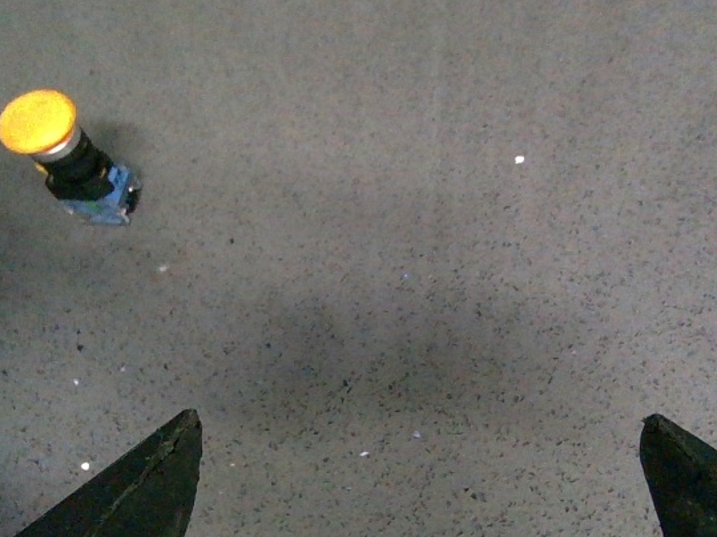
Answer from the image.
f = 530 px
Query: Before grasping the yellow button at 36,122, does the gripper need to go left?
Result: Yep
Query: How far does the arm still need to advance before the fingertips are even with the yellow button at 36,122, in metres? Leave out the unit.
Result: 0.187
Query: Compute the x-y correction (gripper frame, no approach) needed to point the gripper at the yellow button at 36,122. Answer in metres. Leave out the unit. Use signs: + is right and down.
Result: (-0.173, -0.021)
